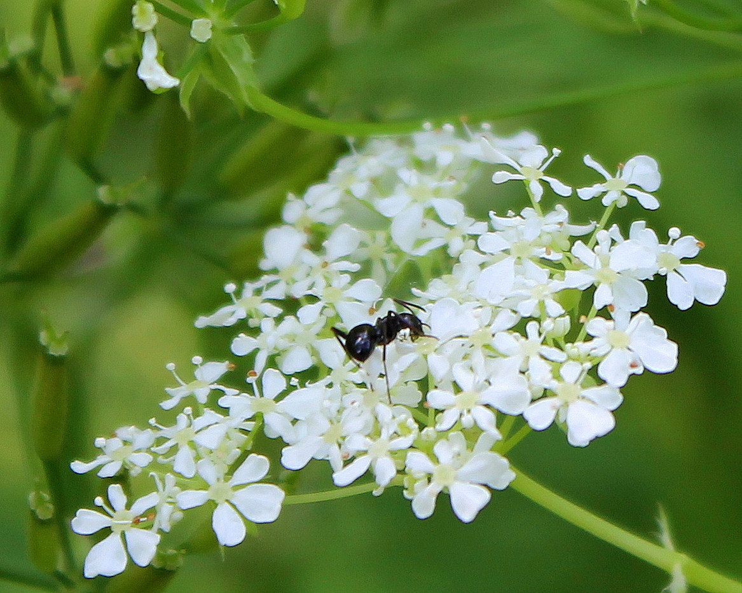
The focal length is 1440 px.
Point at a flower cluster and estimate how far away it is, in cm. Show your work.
Location: (414, 357)
Endpoints: (76, 517), (655, 206)
Span in the image = sqrt((655 - 76)^2 + (517 - 206)^2) = 657 px
Physical span ≈ 3.6 cm
Distance from the camera = focal length * physical span / span in the image = 1440 * 3.6 / 657 = 7.9 cm
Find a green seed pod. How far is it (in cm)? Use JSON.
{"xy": [49, 407], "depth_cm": 8.3}
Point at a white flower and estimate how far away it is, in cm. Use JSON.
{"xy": [236, 498], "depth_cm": 7.6}
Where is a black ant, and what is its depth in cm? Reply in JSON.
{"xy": [381, 335], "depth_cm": 7.9}
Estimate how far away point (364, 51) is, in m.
0.101
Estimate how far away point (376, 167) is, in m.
0.092
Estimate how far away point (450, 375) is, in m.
0.075
